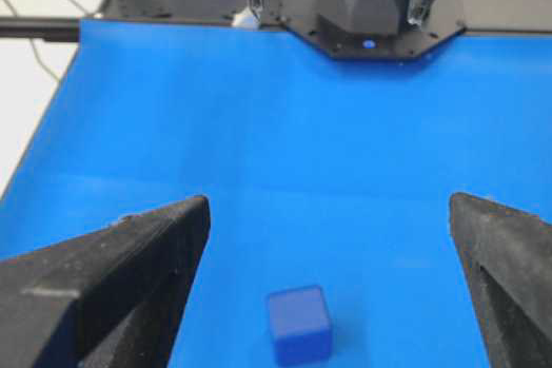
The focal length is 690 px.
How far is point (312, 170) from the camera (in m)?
0.608
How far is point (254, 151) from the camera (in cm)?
62.2
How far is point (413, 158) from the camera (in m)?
0.618
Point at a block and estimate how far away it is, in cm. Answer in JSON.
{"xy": [299, 326], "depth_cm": 45.6}
